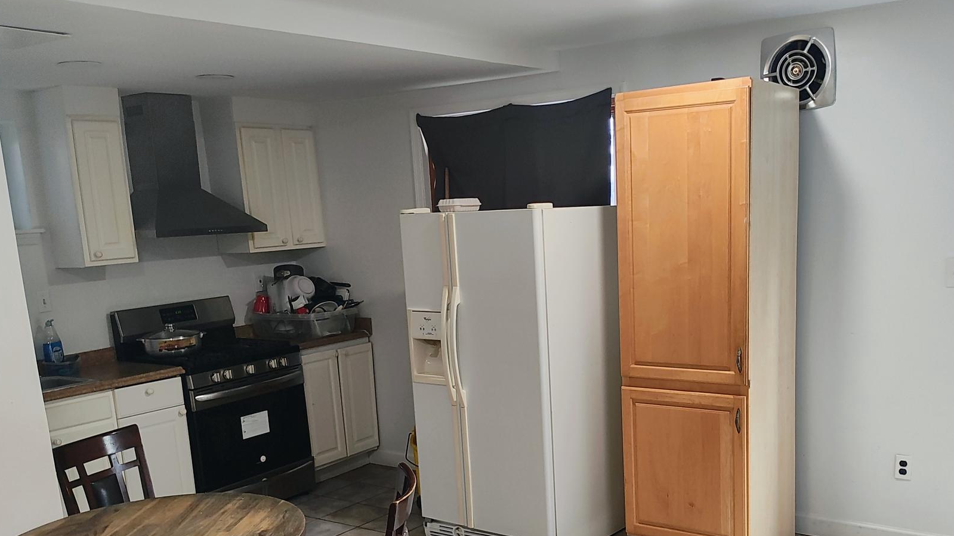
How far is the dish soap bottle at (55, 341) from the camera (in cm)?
478.2
